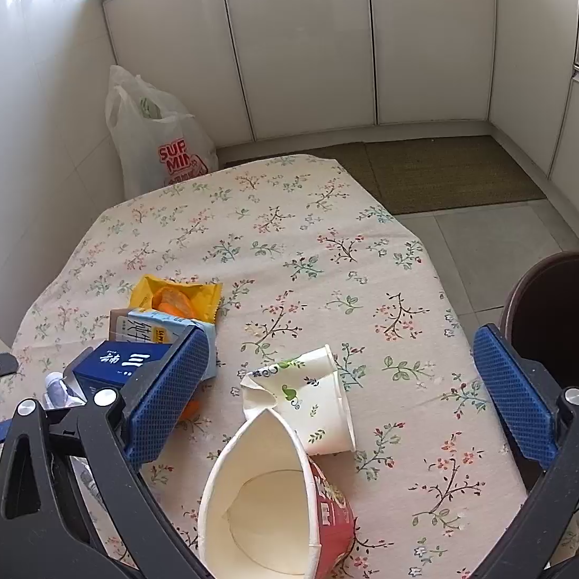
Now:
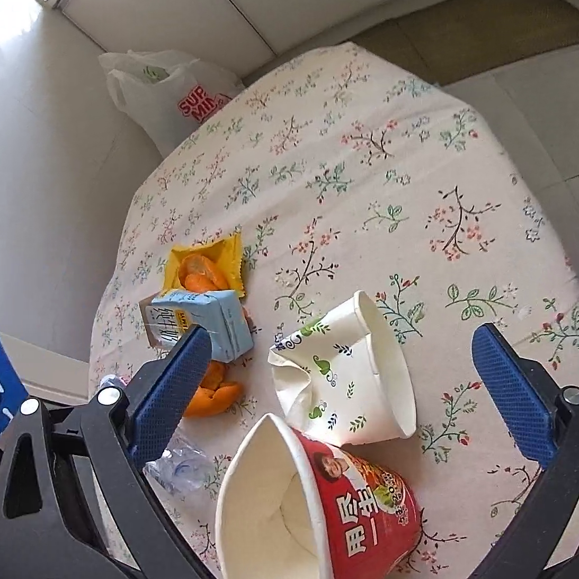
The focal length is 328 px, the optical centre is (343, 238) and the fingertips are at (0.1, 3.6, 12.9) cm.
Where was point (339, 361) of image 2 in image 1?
[306, 390]
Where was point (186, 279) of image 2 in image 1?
[160, 306]
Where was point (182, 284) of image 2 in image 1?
[155, 308]
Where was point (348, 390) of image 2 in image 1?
[312, 411]
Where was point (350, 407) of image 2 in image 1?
[312, 423]
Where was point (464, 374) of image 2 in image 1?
[393, 416]
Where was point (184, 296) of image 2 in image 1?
[169, 317]
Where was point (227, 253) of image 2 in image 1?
[204, 297]
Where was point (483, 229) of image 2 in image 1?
[415, 323]
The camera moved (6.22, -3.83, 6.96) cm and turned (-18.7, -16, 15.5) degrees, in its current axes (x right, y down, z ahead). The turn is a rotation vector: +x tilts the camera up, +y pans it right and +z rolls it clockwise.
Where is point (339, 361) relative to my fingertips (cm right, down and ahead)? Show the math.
Same point in image 1: (306, 390)
Lens distortion: too large to triangulate
Estimated depth ≈ 17.7 cm
Right of the camera ≈ -0.2 cm
Down from the camera ≈ 7.0 cm
From the fingertips = (right, down, depth) - fingertips = (-0.2, 7.0, 17.7) - (0.1, 3.6, 12.9) = (-0.3, 3.4, 4.8) cm
Between the fingers? no
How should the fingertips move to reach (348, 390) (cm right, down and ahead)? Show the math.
Same point in image 1: (312, 411)
Lens distortion: too large to triangulate
Estimated depth ≈ 16.5 cm
Right of the camera ≈ 0.3 cm
Down from the camera ≈ 8.3 cm
From the fingertips = (right, down, depth) - fingertips = (0.3, 8.3, 16.5) - (0.1, 3.6, 12.9) = (0.2, 4.7, 3.6) cm
Between the fingers? no
